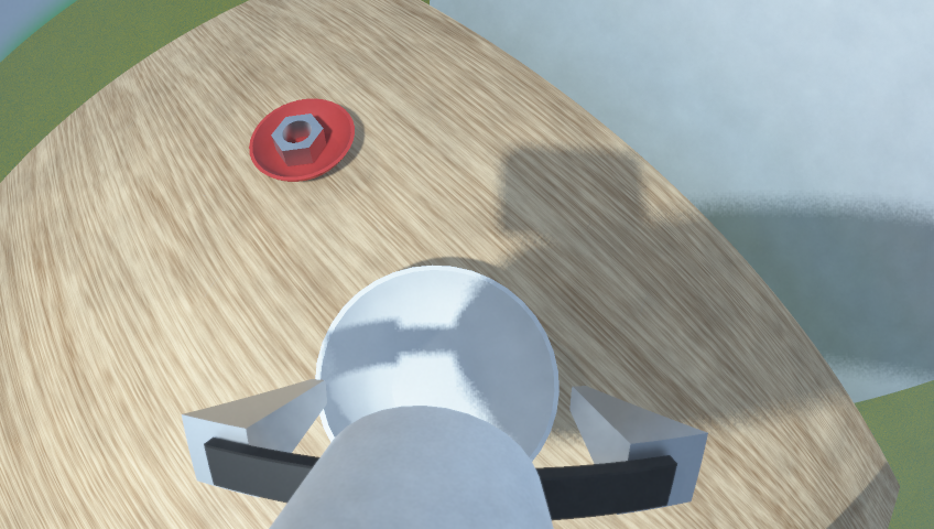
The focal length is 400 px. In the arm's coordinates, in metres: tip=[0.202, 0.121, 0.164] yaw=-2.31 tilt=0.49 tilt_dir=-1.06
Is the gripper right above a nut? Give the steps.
Nut: pixel (297, 130)
Spot straight below the gripper: (430, 410)
Gap right in the picture ≈ -0.126 m
Gap up in the picture ≈ 0.213 m
Picture right, in the arm's axes = (cos(yaw), sin(yaw)) = (cos(-2.31), sin(-2.31)) = (-0.674, -0.739)
Picture up, in the arm's axes = (-sin(yaw), cos(yaw)) = (0.739, -0.674)
Move = gap right · picture right + gap up · picture up = -0.126 · (-0.674, -0.739) + 0.213 · (0.739, -0.674) = (0.242, -0.050) m
New position = tip + move = (0.202, 0.121) + (0.242, -0.050) = (0.444, 0.071) m
Distance to move = √(0.242² + (-0.050)²) = 0.247 m
Lined up (within 0.02 m)? 0.247 ≥ 0.02, so no
